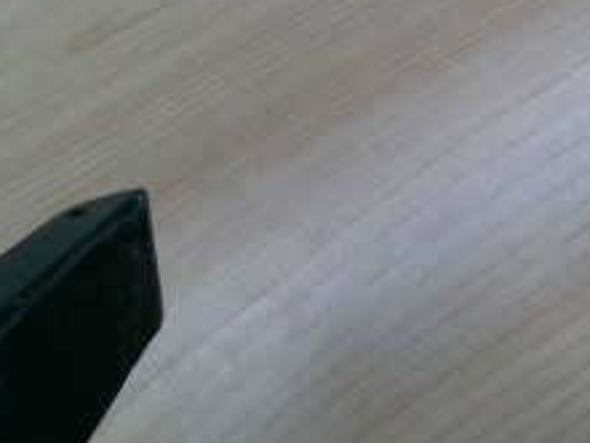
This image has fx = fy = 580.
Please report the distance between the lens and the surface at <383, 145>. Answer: 16.2 cm
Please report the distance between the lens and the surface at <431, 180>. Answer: 15.6 cm
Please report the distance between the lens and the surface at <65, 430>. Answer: 7.7 cm
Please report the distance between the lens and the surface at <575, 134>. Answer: 14.8 cm
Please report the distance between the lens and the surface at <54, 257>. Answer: 7.6 cm
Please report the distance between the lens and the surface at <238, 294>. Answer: 16.3 cm
